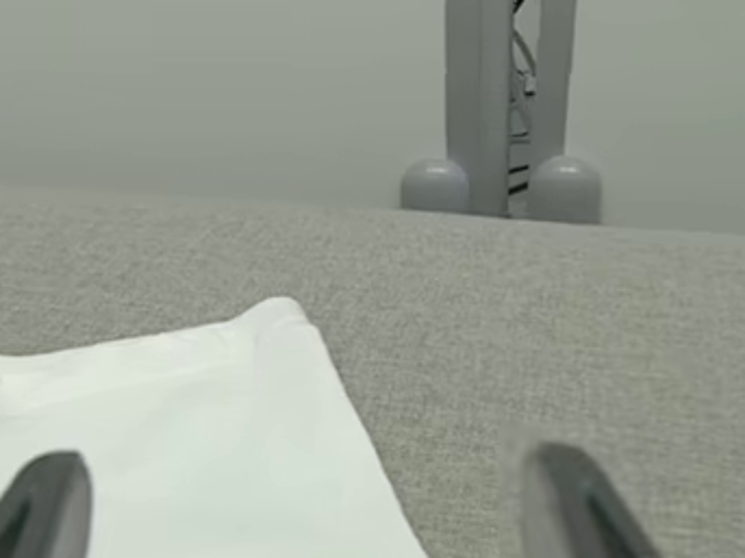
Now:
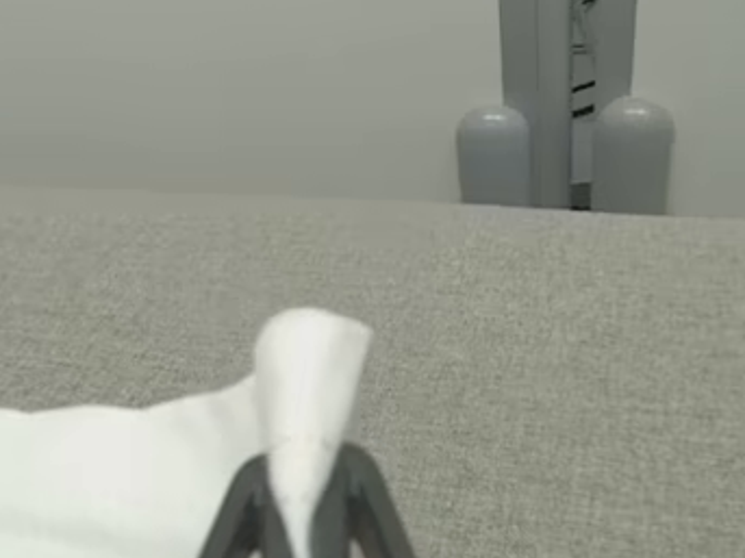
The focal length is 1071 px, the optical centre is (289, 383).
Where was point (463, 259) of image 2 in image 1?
[423, 241]
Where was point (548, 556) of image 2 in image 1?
[506, 456]
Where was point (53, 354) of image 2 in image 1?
[46, 301]
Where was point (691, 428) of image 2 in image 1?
[628, 366]
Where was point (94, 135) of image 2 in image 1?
[55, 176]
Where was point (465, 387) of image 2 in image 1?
[428, 333]
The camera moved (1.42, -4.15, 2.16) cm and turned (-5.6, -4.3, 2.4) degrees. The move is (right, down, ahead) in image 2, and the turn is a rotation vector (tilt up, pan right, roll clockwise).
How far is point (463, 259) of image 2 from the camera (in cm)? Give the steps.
In image 1: (423, 241)
Lens distortion: small
Corrected for the turn = (423, 241) rotated by (5.6, 4.3, -2.4) degrees = (500, 123)
Parallax in y = 123 − 259 = -136 px
Pixels from centre = 123 − 383 = -260 px
Depth = (focal length × move down − pixels from centre × move ahead) ÷ parallax = (1071 × (-4.15) − (-260) × 2.16) ÷ (-136) = (-4444.65 − (-561.6)) ÷ (-136) = -3883.05 ÷ (-136) = 28.6 cm
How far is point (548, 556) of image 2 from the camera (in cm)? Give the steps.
In image 1: (506, 456)
Lens distortion: small
Corrected for the turn = (506, 456) rotated by (5.6, 4.3, -2.4) degrees = (592, 341)
Parallax in y = 341 − 556 = -215 px
Pixels from centre = 341 − 383 = -42 px
Depth = (focal length × move down − pixels from centre × move ahead) ÷ parallax = (1071 × (-4.15) − (-42) × 2.16) ÷ (-215) = (-4444.65 − (-90.72)) ÷ (-215) = -4353.93 ÷ (-215) = 20.3 cm
